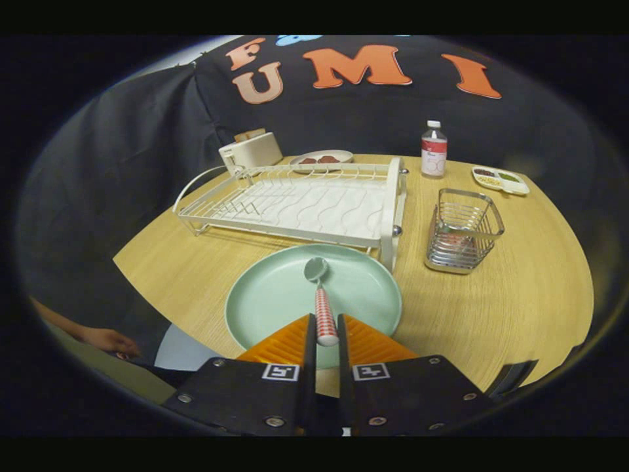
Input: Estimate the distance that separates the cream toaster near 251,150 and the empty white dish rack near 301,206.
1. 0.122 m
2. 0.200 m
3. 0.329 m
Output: 3
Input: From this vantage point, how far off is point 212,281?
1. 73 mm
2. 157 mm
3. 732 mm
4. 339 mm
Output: 4
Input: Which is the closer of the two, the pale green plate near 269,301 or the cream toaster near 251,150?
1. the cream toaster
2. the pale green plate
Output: 2
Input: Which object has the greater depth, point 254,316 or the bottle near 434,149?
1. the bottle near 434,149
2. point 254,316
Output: 1
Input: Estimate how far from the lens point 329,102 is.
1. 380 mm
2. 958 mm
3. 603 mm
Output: 3
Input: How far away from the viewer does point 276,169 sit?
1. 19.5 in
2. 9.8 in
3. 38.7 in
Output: 1
